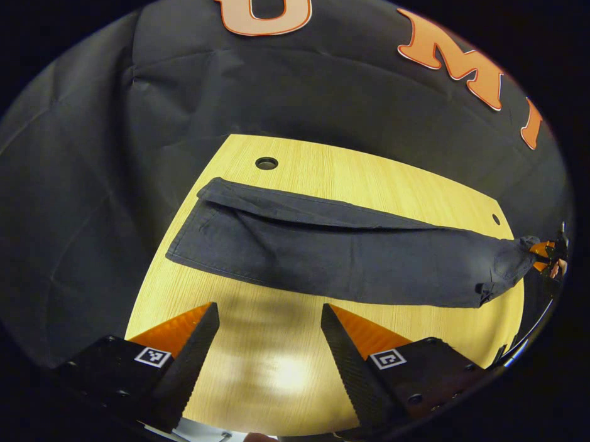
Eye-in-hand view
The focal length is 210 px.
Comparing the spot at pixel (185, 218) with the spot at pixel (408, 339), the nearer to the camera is the spot at pixel (408, 339).
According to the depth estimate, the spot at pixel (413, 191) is 41.5 cm from the camera.
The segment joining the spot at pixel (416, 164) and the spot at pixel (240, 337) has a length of 66.4 cm.
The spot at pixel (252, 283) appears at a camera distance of 24.1 cm.
